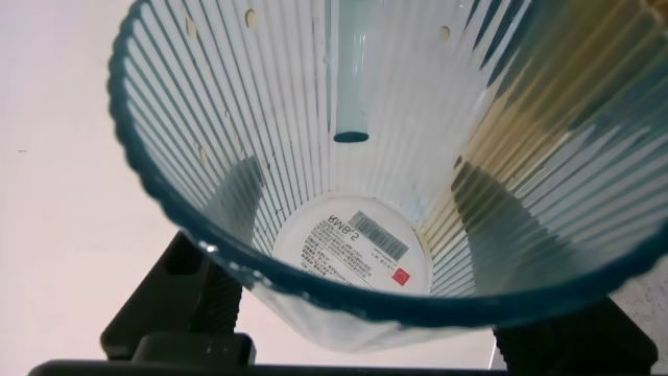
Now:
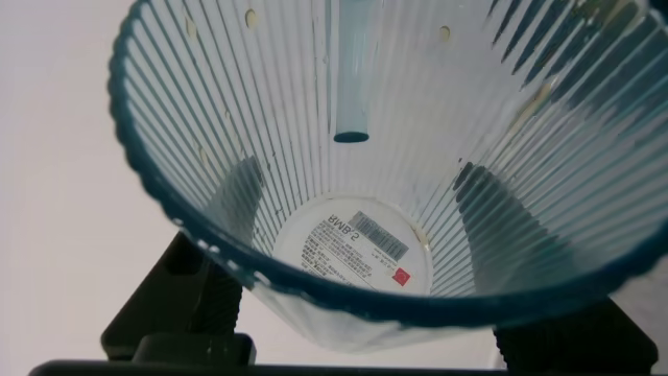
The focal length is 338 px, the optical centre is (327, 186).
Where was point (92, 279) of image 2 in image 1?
[66, 319]
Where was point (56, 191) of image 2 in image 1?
[22, 229]
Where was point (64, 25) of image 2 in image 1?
[18, 52]
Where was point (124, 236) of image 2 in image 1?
[99, 272]
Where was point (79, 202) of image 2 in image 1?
[48, 238]
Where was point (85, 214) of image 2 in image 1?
[54, 251]
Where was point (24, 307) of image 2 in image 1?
out of view
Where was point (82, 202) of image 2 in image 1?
[51, 238]
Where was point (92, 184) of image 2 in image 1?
[60, 219]
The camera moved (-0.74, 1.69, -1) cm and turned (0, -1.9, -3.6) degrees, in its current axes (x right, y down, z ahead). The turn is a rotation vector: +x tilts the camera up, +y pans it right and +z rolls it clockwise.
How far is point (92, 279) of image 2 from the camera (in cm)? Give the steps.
In image 1: (66, 319)
Lens distortion: small
Without the rotation = (66, 319) rotated by (0, 1.9, 3.6) degrees = (76, 300)
Shift in y = 300 − 279 = 21 px
Pixels from centre = 300 − 186 = 114 px
Depth = (focal length × move down − pixels from centre × move ahead) ÷ shift = (338 × 1.69 − 114 × (-1)) ÷ 21 = (571.22 − (-114)) ÷ 21 = 685.22 ÷ 21 = 32.6 cm
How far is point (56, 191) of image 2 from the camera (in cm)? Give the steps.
In image 1: (22, 229)
Lens distortion: small
Without the rotation = (22, 229) rotated by (0, 1.9, 3.6) degrees = (40, 209)
Shift in y = 209 − 191 = 18 px
Pixels from centre = 209 − 186 = 23 px
Depth = (focal length × move down − pixels from centre × move ahead) ÷ shift = (338 × 1.69 − 23 × (-1)) ÷ 18 = (571.22 − (-23)) ÷ 18 = 594.22 ÷ 18 = 33.0 cm
